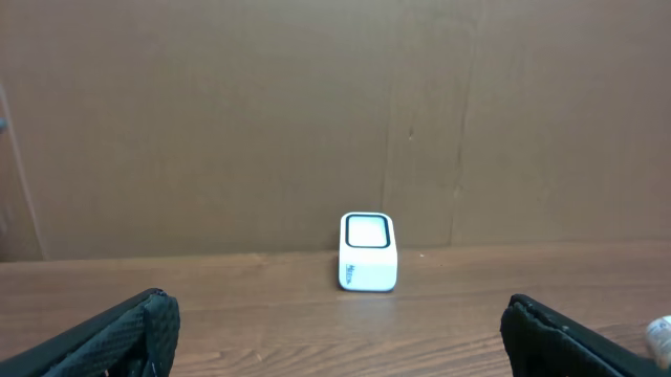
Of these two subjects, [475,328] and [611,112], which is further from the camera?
[611,112]

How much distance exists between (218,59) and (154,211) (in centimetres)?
29.7

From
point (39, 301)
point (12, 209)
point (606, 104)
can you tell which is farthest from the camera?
point (606, 104)

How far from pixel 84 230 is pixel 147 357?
681 mm

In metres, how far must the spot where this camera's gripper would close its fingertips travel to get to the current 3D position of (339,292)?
0.451

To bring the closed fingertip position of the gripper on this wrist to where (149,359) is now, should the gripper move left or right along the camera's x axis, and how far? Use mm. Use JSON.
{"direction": "left", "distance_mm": 48}

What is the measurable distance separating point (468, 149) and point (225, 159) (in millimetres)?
446

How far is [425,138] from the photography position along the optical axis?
0.626 m

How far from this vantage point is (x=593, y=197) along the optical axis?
69.7 cm

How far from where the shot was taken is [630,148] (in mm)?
673

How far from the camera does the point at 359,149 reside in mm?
620

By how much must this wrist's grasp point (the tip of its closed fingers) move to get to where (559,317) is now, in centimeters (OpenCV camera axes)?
(5.2, -0.4, -1.8)

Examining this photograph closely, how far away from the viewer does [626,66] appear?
622 mm

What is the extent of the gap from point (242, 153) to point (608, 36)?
0.686 meters

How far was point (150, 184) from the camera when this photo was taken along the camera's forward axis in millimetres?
607

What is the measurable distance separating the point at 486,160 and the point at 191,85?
1.803ft

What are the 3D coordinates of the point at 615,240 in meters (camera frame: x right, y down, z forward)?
(0.605, 0.110, 0.733)

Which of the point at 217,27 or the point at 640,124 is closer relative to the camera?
the point at 217,27

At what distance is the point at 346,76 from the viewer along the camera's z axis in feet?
1.905

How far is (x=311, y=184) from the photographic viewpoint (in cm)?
63.2

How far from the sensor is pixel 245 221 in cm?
64.2

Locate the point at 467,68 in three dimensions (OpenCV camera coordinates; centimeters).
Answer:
(22.6, -21.3, 59.6)

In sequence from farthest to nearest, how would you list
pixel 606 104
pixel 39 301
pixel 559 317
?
pixel 606 104 > pixel 39 301 > pixel 559 317

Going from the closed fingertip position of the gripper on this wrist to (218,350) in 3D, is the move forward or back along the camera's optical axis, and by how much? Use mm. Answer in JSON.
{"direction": "forward", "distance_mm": 310}

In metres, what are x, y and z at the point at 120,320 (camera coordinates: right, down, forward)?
(-0.048, 0.029, 0.075)

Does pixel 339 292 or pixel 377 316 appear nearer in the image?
pixel 377 316
